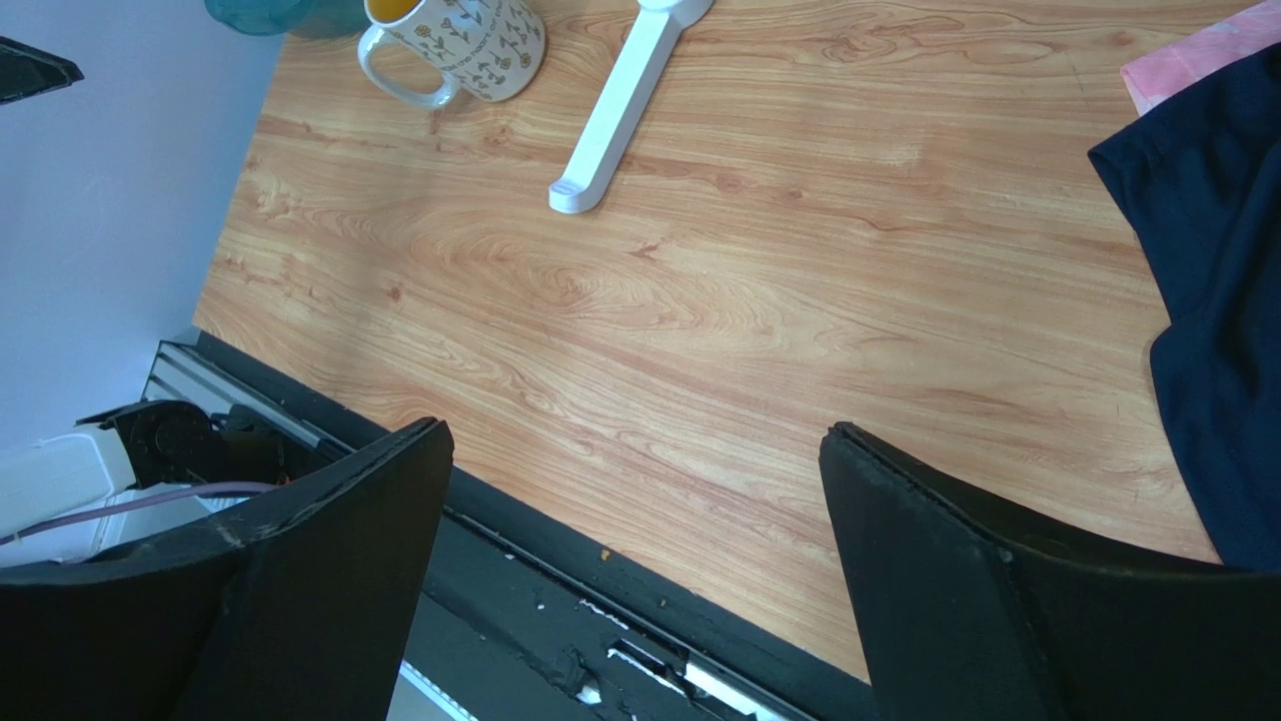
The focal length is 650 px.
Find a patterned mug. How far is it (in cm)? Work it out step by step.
Pixel: (477, 38)
Edge pixels: (357, 54), (542, 54)
Size in pixels = 542 - 357 = 185 px
Physical size ≈ 14.5 cm
Depth = focal length × physical size / size in pixels = 650 × 14.5 / 185 = 50.9 cm
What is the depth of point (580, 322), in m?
0.48
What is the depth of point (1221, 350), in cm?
28.2
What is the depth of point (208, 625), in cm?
6.9
